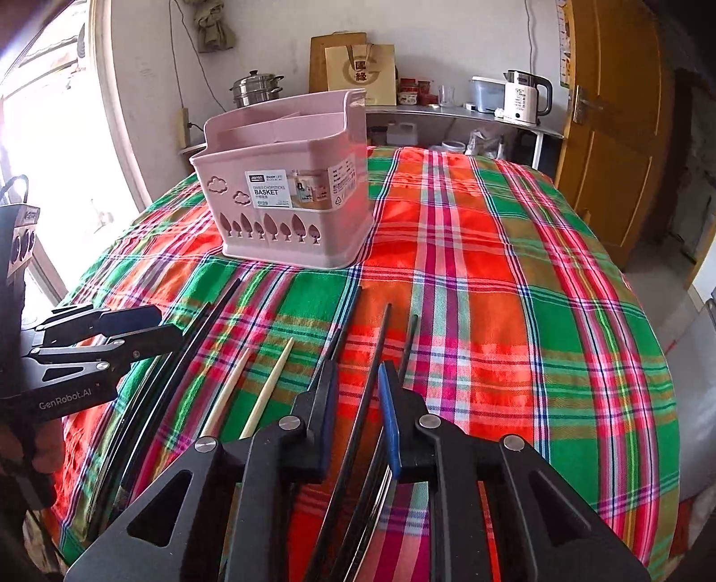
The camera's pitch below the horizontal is 44°.
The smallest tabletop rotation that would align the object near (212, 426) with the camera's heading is 18°.
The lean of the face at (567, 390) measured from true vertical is 90°.
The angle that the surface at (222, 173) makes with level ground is 86°.
